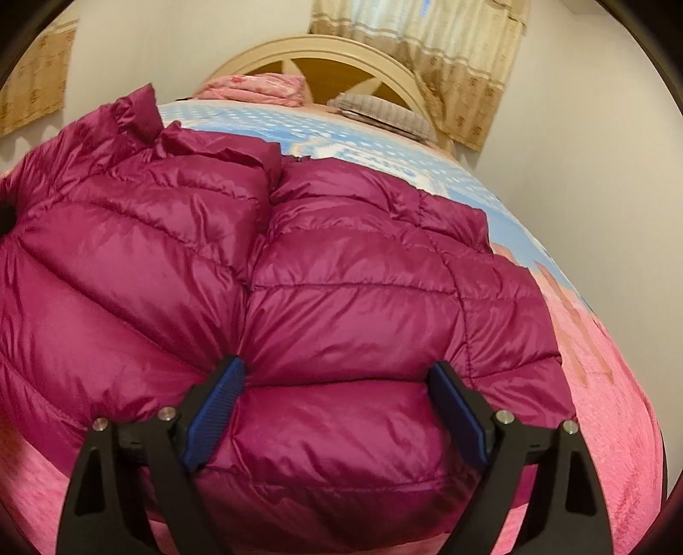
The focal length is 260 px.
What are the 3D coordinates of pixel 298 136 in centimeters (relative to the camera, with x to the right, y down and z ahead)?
(-7.9, -34.6, 50.9)

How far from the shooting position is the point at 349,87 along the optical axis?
4.269ft

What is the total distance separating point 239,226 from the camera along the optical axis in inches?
4.37

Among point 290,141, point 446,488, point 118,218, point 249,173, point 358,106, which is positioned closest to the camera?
point 446,488

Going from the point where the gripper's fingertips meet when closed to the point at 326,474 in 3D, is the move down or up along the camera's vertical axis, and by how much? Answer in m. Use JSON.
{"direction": "down", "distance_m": 0.019}

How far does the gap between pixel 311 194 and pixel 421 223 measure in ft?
0.264

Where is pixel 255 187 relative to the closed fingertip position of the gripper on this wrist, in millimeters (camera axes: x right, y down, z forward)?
(-44, -94, 2)

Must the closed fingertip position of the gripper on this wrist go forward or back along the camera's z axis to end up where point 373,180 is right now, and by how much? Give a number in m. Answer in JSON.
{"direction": "forward", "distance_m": 0.041}

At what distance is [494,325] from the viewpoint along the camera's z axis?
0.109 m

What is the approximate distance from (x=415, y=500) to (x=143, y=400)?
96 millimetres

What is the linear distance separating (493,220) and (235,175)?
54.7cm

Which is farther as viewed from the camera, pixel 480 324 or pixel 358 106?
pixel 358 106

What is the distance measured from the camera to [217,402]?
0.072m

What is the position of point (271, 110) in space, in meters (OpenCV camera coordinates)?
(-0.241, -0.709, 0.826)

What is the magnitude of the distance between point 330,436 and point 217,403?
1.45 inches

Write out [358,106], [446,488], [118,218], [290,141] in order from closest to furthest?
1. [446,488]
2. [118,218]
3. [290,141]
4. [358,106]

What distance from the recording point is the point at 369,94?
4.333ft

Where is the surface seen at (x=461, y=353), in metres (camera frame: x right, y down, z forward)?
(0.056, 0.027, 0.103)

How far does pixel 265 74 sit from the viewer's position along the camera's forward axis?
1.167 m

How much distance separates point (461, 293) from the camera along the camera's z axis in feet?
0.383

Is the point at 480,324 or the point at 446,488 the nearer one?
the point at 446,488

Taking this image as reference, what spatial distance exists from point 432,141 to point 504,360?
1503 millimetres

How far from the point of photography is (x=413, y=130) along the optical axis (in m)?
1.202

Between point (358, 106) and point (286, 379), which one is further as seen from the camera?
point (358, 106)

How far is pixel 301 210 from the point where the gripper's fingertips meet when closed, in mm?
85

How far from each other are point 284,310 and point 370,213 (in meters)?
0.080

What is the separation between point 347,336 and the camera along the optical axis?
9.6 cm
